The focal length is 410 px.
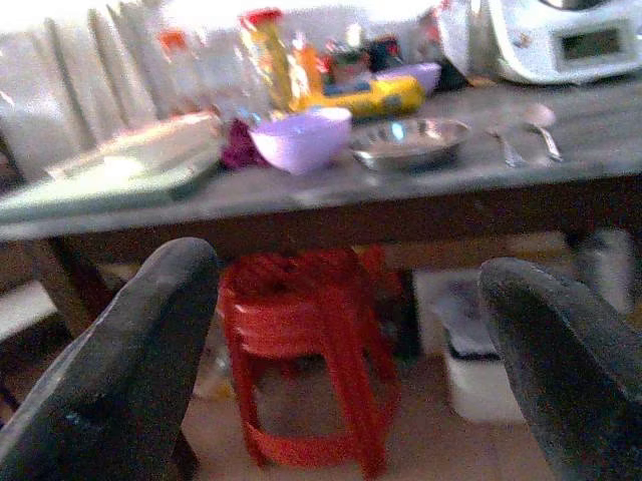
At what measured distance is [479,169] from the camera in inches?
16.37

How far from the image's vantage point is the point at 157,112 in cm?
109.3

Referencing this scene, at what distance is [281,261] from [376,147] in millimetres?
370

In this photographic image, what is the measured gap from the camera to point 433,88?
0.85 meters

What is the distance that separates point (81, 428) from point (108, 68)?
1.23 metres

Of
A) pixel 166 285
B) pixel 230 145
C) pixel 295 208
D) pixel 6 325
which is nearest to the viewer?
pixel 166 285

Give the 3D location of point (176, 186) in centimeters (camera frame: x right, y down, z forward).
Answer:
(-19.1, -6.9, 52.4)

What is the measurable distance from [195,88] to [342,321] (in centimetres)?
70.9

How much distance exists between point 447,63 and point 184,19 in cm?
64.9

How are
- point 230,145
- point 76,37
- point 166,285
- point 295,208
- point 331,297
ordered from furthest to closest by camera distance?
point 76,37
point 331,297
point 230,145
point 295,208
point 166,285

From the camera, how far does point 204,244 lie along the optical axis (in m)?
0.10

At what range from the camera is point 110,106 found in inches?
43.59

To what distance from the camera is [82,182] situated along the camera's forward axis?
0.60 metres

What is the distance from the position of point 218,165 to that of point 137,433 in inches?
23.03

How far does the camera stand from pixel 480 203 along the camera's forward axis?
41.6cm

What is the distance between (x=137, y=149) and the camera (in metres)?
0.59

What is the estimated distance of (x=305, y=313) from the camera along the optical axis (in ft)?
2.33

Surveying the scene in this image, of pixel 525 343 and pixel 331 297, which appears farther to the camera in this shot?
pixel 331 297

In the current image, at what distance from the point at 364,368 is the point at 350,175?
1.420 ft

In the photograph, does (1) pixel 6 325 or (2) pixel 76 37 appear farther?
(2) pixel 76 37

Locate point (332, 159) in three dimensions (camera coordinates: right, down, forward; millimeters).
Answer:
(12, -103, 523)

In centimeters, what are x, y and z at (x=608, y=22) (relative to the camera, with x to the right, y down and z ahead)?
(46.6, -35.6, 65.8)

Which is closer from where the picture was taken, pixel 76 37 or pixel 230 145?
pixel 230 145
